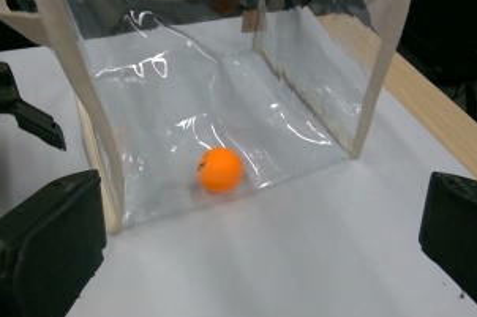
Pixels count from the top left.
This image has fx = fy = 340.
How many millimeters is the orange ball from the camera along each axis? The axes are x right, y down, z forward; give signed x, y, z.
(-10, 0, 283)
